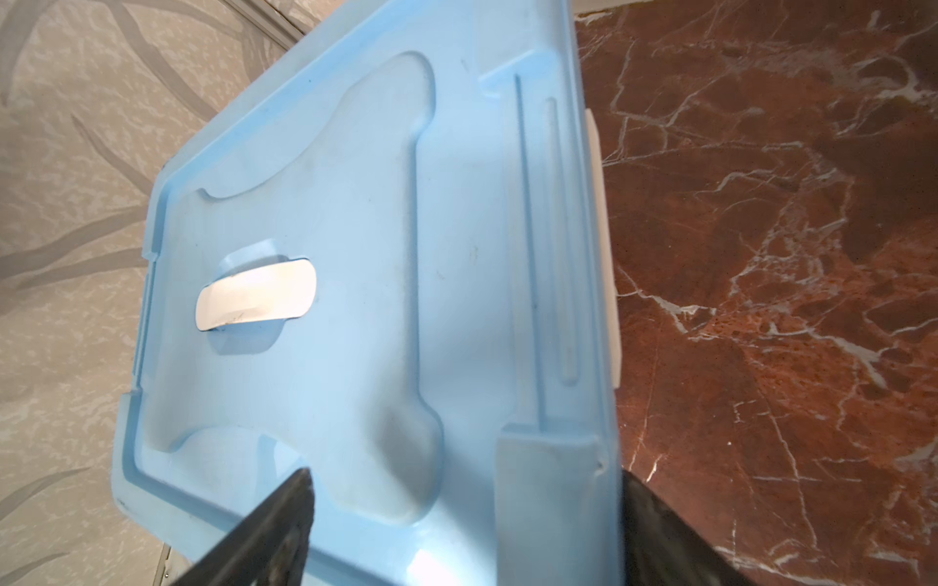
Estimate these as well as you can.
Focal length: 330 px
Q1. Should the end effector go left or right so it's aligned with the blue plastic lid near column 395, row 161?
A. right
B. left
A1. B. left

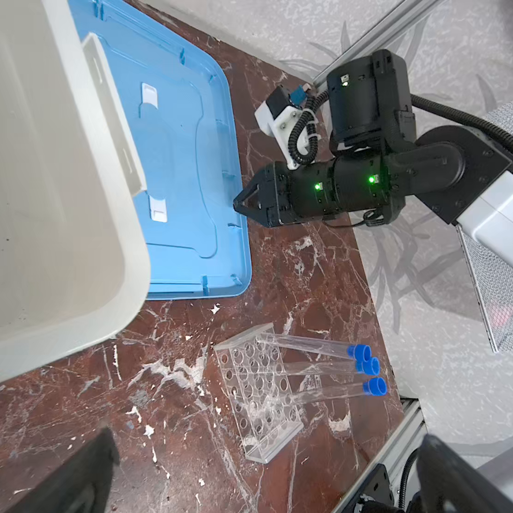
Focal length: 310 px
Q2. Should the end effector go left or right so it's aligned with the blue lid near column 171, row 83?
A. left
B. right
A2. A. left

